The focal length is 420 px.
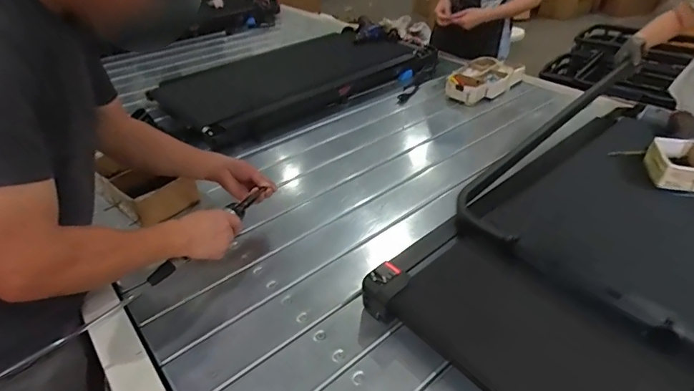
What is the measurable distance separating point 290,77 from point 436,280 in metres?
1.117

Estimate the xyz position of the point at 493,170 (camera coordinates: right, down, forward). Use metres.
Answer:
(0.325, -0.056, 0.940)

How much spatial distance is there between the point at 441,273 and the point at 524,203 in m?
0.263

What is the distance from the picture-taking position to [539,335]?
68.2 centimetres

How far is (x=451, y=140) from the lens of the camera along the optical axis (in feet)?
4.513

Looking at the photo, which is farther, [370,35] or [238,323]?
[370,35]

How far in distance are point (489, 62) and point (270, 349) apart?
148.2 cm

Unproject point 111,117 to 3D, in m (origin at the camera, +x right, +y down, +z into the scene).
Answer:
(-0.461, -0.154, 0.832)

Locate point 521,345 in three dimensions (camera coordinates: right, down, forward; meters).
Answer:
(0.283, 0.242, 0.684)

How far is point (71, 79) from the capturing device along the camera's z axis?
0.702m

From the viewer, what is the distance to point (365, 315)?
0.755 meters

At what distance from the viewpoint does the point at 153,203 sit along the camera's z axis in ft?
3.223

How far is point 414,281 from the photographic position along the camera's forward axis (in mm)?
742

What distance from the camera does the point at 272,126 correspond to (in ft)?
4.662

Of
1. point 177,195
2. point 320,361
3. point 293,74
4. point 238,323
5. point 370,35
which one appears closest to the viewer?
point 320,361

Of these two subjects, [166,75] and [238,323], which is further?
[166,75]

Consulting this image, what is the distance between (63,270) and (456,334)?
0.582 meters

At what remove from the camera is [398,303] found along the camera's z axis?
0.717 meters

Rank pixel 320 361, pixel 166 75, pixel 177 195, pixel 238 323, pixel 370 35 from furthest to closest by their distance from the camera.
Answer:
pixel 166 75 > pixel 370 35 > pixel 177 195 > pixel 238 323 > pixel 320 361

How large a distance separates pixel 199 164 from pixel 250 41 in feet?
6.045

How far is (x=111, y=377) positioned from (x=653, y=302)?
0.857m

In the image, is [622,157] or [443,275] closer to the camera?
[443,275]

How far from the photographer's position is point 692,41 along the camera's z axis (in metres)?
1.418
